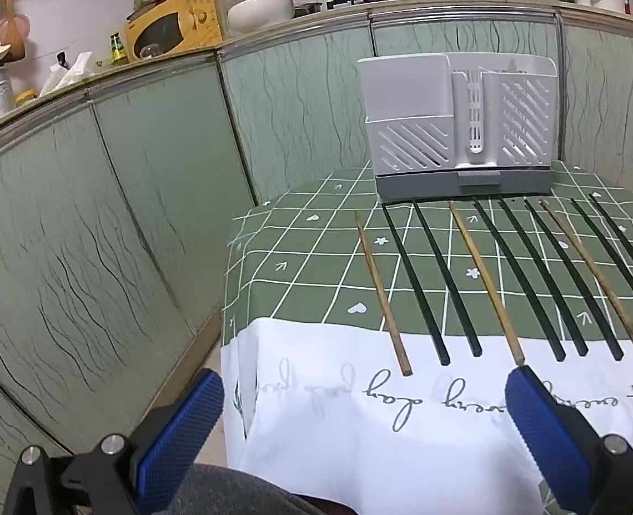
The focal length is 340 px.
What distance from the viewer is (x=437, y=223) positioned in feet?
1.20

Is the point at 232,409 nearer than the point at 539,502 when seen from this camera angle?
No

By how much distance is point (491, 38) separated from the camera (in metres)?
0.59

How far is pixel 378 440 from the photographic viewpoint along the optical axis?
0.19m

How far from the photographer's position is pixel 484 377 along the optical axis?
197 mm

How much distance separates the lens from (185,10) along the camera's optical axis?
92.4 centimetres

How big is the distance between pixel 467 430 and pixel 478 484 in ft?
0.12

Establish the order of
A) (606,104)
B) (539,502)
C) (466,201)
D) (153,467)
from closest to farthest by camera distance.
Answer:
1. (153,467)
2. (539,502)
3. (466,201)
4. (606,104)

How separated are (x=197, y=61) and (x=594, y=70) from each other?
1.00m

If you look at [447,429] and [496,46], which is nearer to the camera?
[447,429]

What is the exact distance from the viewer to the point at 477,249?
0.31 m

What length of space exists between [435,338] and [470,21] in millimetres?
738

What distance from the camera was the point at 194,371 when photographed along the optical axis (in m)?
0.85

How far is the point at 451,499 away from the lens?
0.15m

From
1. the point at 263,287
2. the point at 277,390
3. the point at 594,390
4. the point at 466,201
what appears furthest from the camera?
the point at 466,201

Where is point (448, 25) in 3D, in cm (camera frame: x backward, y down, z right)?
(-60.9, -54.2, 27.9)

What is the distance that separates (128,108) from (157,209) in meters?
0.25

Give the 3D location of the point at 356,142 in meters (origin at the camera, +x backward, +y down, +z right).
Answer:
(-0.870, -0.307, 0.101)

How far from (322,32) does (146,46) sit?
2.317 ft

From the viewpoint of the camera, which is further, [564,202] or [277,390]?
[564,202]

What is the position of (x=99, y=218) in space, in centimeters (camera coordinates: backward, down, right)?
(-59.0, -8.5, -44.4)

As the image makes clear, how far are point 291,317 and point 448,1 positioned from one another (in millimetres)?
765

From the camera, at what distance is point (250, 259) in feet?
1.27
